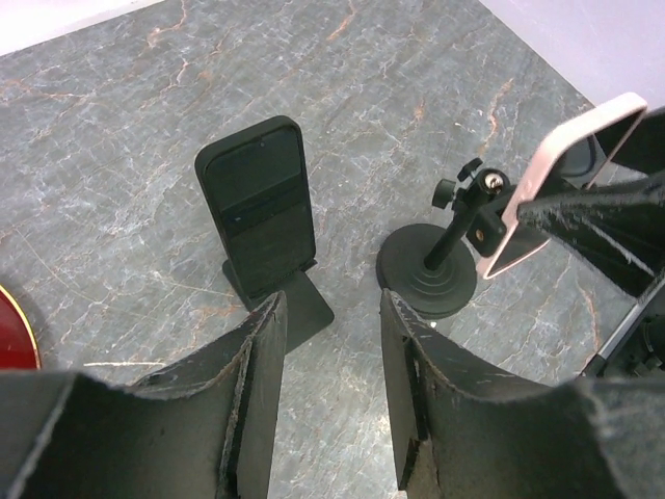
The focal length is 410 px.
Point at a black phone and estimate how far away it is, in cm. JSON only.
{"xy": [258, 203], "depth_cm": 29.0}
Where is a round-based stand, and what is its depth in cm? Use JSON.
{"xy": [428, 272], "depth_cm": 44.4}
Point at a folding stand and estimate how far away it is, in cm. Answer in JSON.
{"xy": [296, 313], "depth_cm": 41.2}
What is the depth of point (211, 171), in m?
0.250
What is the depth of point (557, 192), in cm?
23.5
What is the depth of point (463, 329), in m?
0.448
